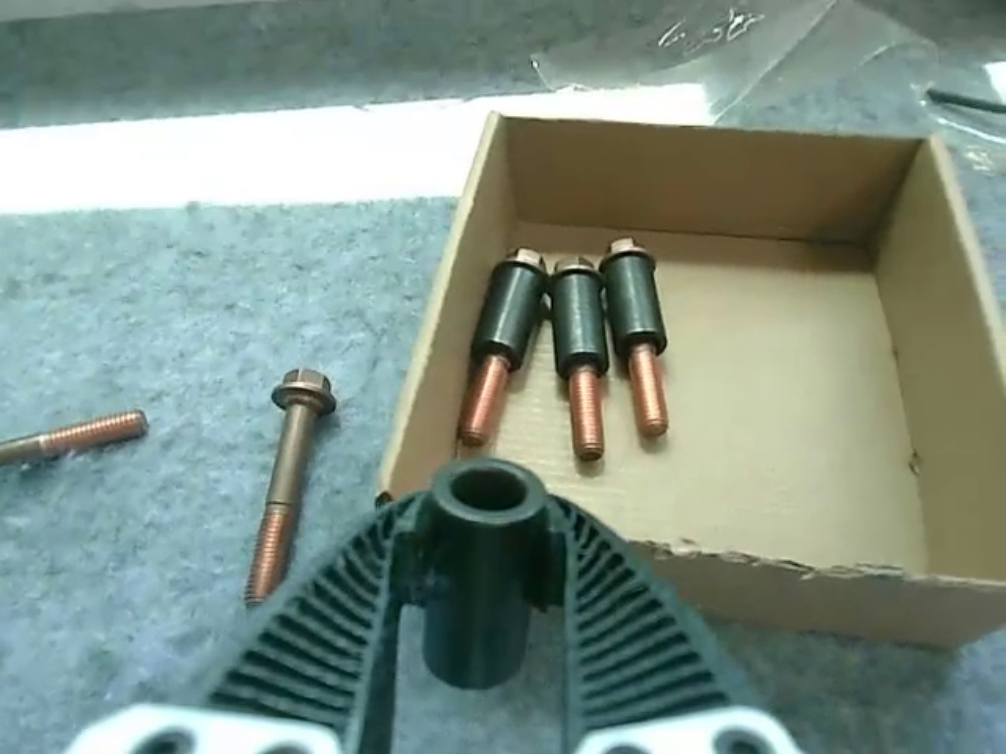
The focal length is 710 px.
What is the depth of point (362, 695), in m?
0.078
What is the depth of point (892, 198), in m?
0.256
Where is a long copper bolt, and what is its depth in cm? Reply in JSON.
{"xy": [488, 391], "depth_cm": 23.1}
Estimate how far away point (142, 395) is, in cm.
25.1
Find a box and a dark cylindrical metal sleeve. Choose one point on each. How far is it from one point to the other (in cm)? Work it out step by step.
Box: at (822, 487), depth ≈ 21.7 cm
Dark cylindrical metal sleeve: at (497, 541), depth ≈ 10.4 cm
Difference across the image ≈ 9.6 cm
Depth difference = 21.7 - 10.4 = 11.3 cm
Total distance = √(difference across the image² + depth difference²) = √(9.6² + 11.3²) = 14.8 cm
